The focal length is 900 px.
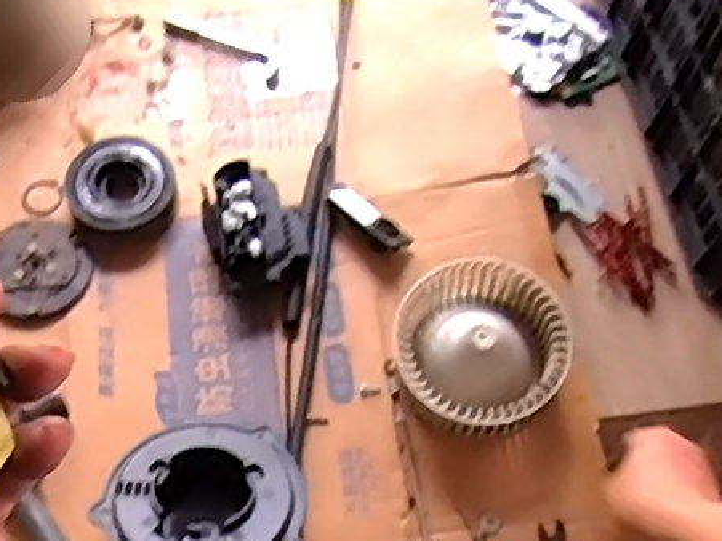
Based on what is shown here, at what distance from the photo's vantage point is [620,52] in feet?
3.38

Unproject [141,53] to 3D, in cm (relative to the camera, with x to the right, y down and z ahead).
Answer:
(-24.1, -23.8, 98.7)

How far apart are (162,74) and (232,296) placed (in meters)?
0.29

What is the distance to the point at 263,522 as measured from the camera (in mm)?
682

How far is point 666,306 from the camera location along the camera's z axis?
0.89 meters

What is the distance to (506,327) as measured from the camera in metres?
0.79

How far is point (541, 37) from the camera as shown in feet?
3.31

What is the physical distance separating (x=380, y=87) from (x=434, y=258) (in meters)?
0.21

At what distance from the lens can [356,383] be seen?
0.82 metres

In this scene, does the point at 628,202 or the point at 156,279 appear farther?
the point at 628,202

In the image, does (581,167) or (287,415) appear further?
(581,167)

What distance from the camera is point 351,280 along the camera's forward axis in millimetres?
858

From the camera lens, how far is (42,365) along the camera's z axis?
0.23m

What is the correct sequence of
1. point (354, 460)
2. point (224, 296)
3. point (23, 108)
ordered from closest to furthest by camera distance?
point (354, 460) → point (224, 296) → point (23, 108)

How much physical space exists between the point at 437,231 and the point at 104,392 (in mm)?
348

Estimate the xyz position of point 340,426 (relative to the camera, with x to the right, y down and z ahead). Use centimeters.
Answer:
(-1.8, 13.7, 79.4)

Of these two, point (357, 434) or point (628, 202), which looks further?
point (628, 202)

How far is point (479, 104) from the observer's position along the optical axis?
947mm

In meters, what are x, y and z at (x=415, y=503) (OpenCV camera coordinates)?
(0.046, 0.197, 0.765)

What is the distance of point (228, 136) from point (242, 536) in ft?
1.42

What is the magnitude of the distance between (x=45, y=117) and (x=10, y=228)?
148 millimetres

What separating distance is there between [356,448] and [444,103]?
1.248ft

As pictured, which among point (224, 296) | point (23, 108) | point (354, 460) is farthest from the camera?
point (23, 108)
